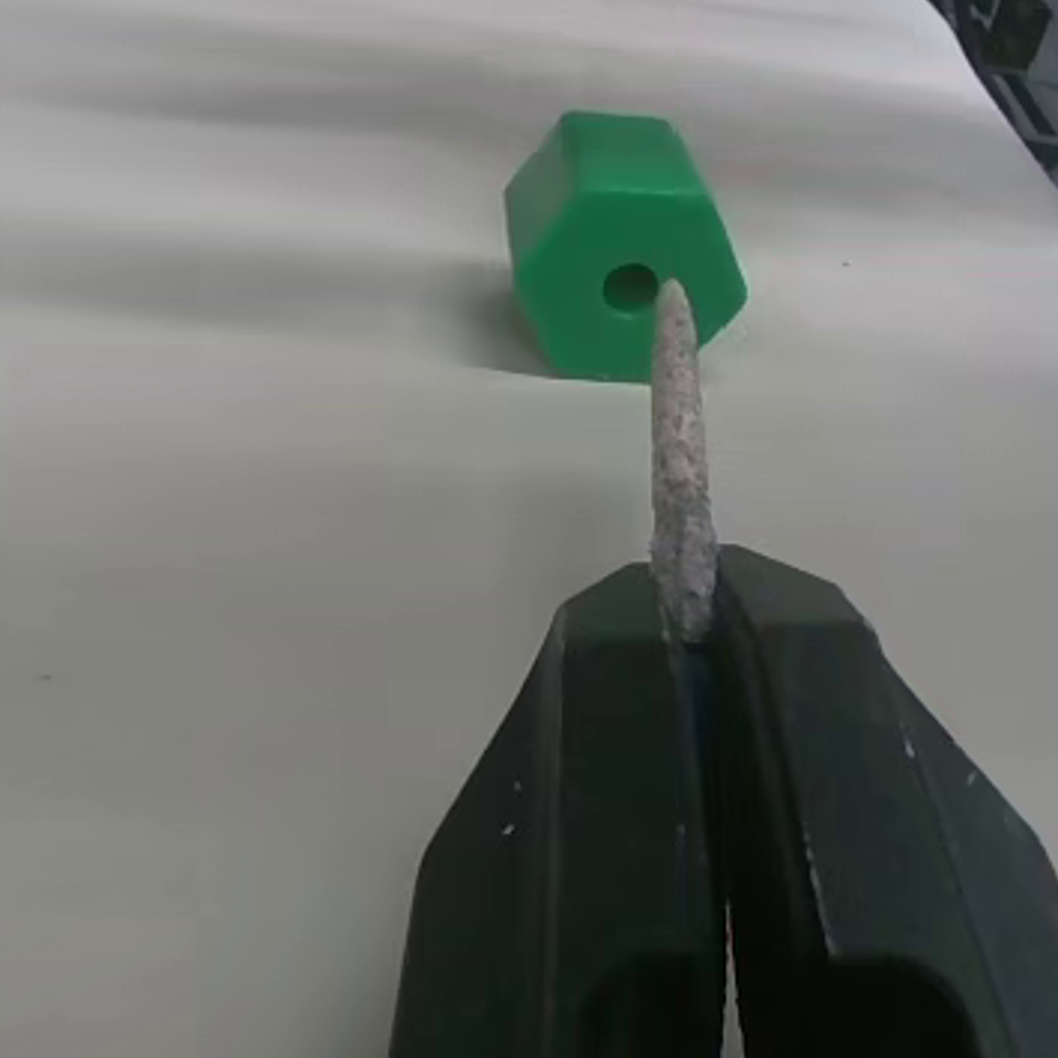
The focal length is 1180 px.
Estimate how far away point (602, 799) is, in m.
0.065
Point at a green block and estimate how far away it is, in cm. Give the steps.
Position in the image: (611, 204)
Edges: (516, 292), (708, 196)
Span in pixels = √((708 − 516)² + (292 − 196)²) = 215 px
Physical span ≈ 2.8 cm
Depth = focal length × physical span ÷ span in pixels = 1180 × 2.8 ÷ 215 = 15.4 cm
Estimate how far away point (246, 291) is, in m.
0.172
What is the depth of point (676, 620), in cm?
8.5
